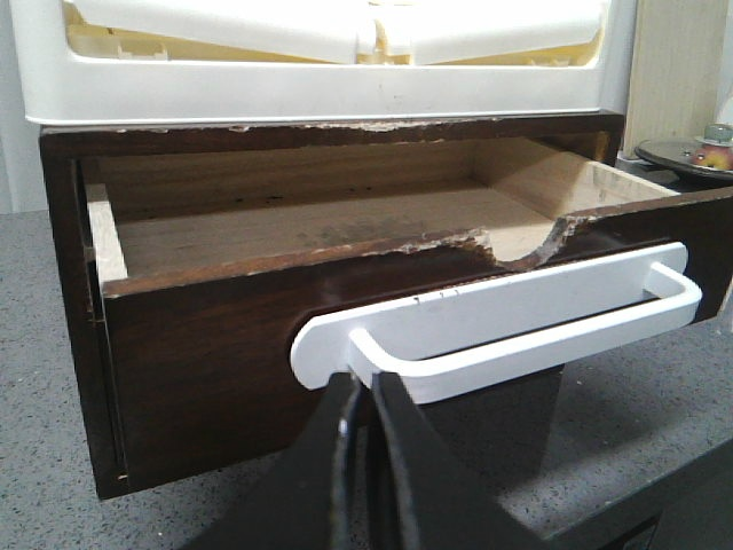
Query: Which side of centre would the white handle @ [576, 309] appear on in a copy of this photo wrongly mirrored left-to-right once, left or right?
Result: left
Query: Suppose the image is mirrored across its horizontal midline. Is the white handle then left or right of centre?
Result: right
